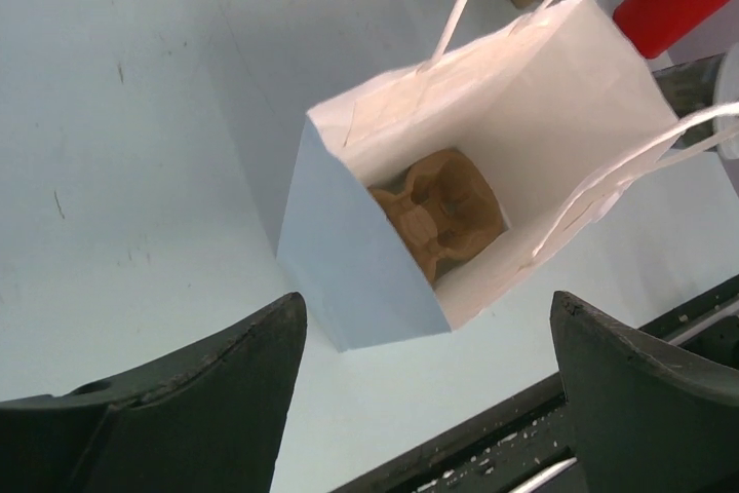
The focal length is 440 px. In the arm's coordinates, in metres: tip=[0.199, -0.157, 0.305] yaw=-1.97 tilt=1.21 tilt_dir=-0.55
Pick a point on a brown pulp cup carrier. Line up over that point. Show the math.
Brown pulp cup carrier: at (434, 228)
Spot straight below the gripper: (318, 354)
Error right in the picture ≈ 0.090 m
Error up in the picture ≈ 0.112 m
Picture right, in the arm's axes = (cos(yaw), sin(yaw)) = (cos(-1.97), sin(-1.97)) = (-0.389, -0.921)
Picture up, in the arm's axes = (-sin(yaw), cos(yaw)) = (0.921, -0.389)
Move = error right · picture right + error up · picture up = 0.090 · (-0.389, -0.921) + 0.112 · (0.921, -0.389) = (0.068, -0.126) m
New position = tip + move = (0.199, -0.157) + (0.068, -0.126) = (0.267, -0.283) m
Distance to move = √(0.068² + (-0.126)²) = 0.143 m
Lined up already (within 0.02 m)? 0.143 ≥ 0.02, so no
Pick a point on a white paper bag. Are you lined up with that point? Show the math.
White paper bag: at (543, 100)
Spot straight below the gripper: (318, 354)
Error right in the picture ≈ 0.139 m
Error up in the picture ≈ 0.189 m
Picture right, in the arm's axes = (cos(yaw), sin(yaw)) = (cos(-1.97), sin(-1.97)) = (-0.389, -0.921)
Picture up, in the arm's axes = (-sin(yaw), cos(yaw)) = (0.921, -0.389)
Move = error right · picture right + error up · picture up = 0.139 · (-0.389, -0.921) + 0.189 · (0.921, -0.389) = (0.120, -0.202) m
New position = tip + move = (0.199, -0.157) + (0.120, -0.202) = (0.319, -0.359) m
Distance to move = √(0.120² + (-0.202)²) = 0.235 m
Lined up (within 0.02 m)? 0.235 ≥ 0.02, so no
